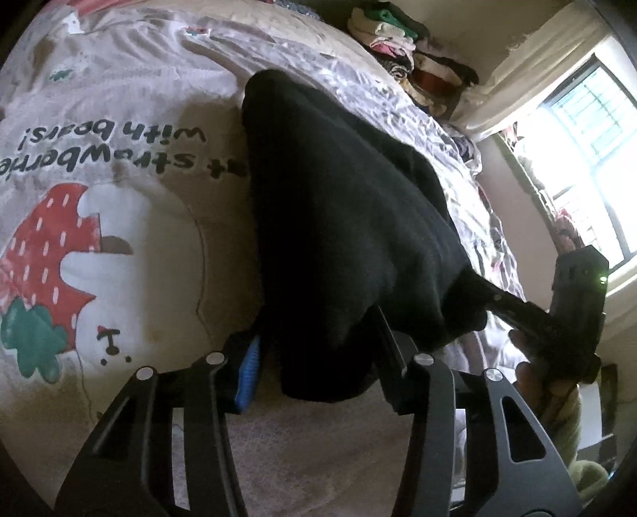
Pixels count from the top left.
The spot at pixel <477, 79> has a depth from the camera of 1325 mm.
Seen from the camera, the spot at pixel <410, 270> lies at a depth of 132 mm.
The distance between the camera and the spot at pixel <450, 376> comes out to 65 mm.
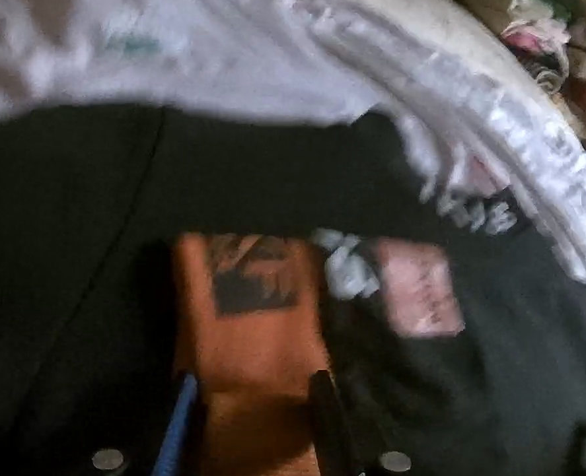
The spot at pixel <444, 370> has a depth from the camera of 150 mm.
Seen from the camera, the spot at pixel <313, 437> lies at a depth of 108 mm.
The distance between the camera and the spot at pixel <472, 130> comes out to 377 mm.
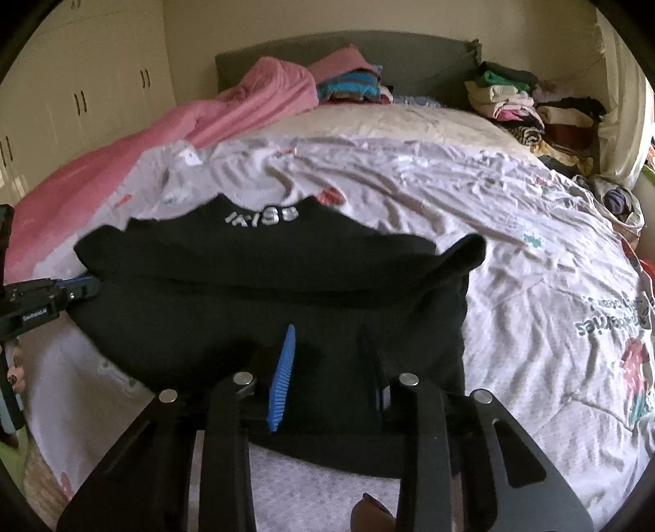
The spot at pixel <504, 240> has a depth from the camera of 247 mm.
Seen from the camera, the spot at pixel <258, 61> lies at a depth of 1063 mm.
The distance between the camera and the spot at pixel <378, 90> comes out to 1253 mm.
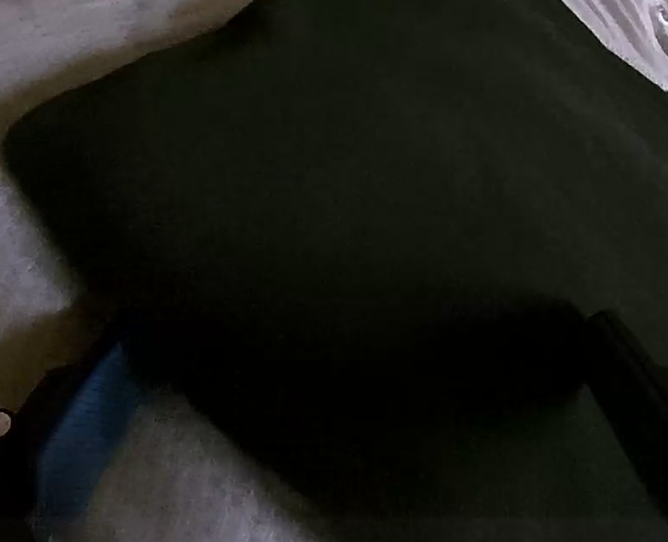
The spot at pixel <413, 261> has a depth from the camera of 109 mm.
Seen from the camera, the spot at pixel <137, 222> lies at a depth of 100 mm.
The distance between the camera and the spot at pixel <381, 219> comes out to 112 mm.
